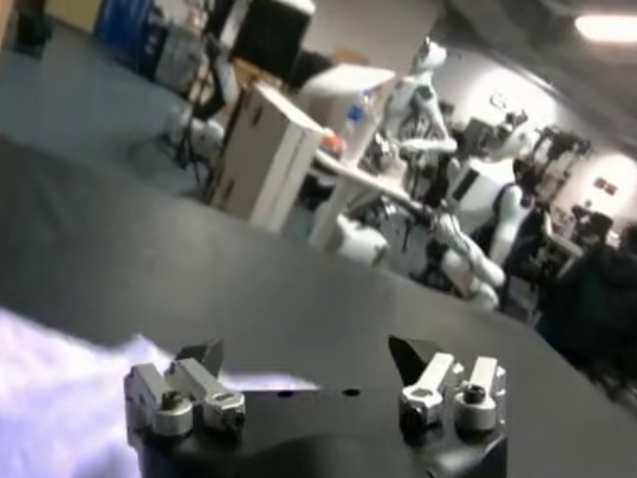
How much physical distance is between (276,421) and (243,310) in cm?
37.8

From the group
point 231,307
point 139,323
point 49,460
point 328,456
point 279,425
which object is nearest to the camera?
point 328,456

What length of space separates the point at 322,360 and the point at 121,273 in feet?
0.788

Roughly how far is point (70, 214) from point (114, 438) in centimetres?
36.4

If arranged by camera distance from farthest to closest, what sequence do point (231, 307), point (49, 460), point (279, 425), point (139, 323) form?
1. point (231, 307)
2. point (139, 323)
3. point (49, 460)
4. point (279, 425)

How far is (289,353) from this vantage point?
0.487 metres

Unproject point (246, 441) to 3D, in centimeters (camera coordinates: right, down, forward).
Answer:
(-2.4, 6.6, 14.7)

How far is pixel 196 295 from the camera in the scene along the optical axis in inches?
20.16

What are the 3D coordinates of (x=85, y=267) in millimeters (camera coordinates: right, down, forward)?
(-246, 30, 465)

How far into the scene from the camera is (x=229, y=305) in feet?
1.719

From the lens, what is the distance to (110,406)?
0.992 feet

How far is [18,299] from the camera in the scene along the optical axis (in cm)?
37.7

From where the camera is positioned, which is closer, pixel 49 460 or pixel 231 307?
pixel 49 460

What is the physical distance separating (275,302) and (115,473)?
1.087 ft

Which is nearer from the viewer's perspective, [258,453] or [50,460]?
[258,453]

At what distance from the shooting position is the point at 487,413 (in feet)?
0.512

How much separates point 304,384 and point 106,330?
0.630 ft

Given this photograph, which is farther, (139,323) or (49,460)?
(139,323)

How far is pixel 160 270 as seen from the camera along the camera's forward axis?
1.725 ft

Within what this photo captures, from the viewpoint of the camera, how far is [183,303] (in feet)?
1.592

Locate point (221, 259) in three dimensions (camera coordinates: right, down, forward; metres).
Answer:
(-0.135, 0.028, 0.626)

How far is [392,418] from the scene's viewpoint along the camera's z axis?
0.527 feet

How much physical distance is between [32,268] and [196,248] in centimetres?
22.9
